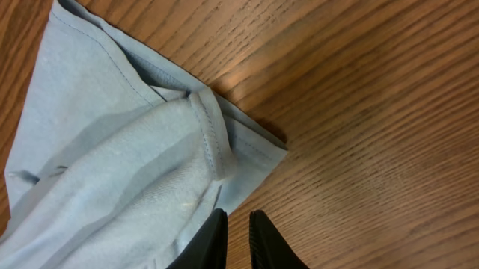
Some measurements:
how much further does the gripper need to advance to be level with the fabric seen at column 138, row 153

3.0in

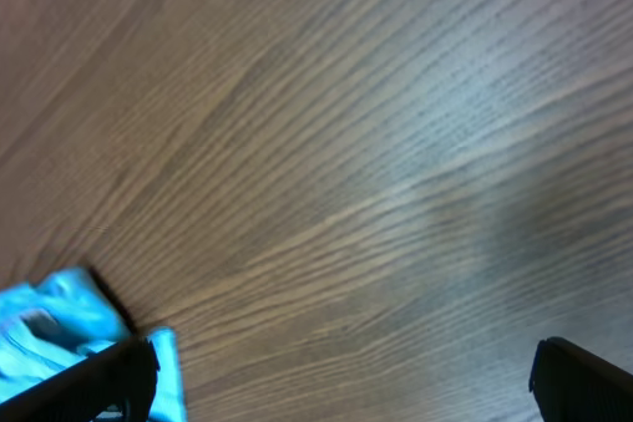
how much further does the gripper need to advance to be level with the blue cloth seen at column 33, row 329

8.7in

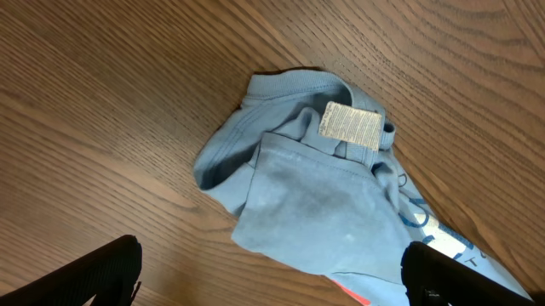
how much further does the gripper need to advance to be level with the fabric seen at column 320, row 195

4.5in

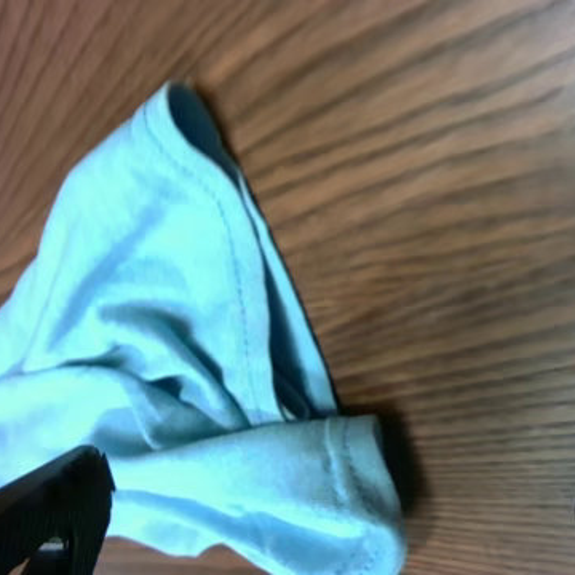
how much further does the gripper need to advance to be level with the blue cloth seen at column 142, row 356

3.3in

